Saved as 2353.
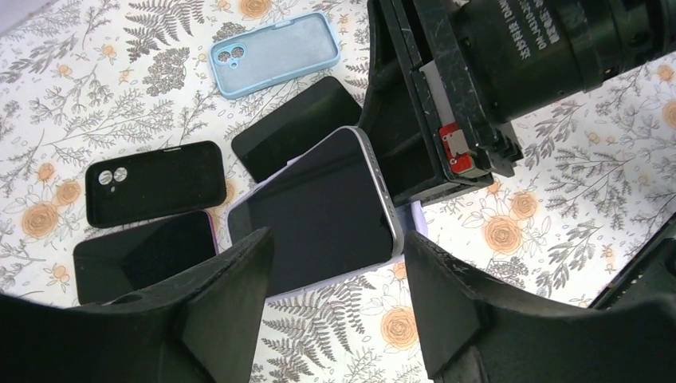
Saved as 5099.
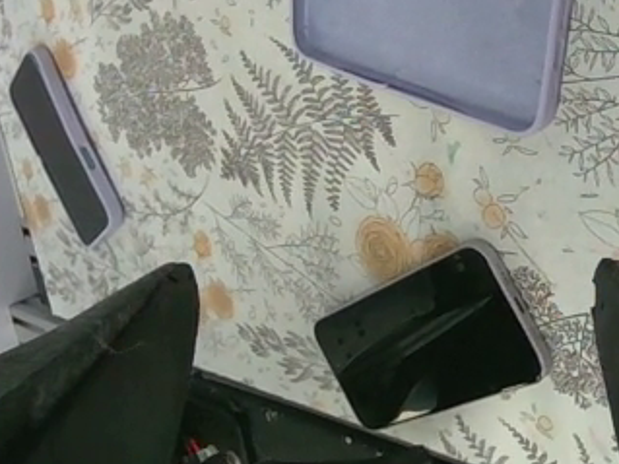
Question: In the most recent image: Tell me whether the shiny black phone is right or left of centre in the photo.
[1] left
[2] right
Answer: 2

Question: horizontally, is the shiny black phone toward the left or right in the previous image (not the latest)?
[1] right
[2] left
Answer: 2

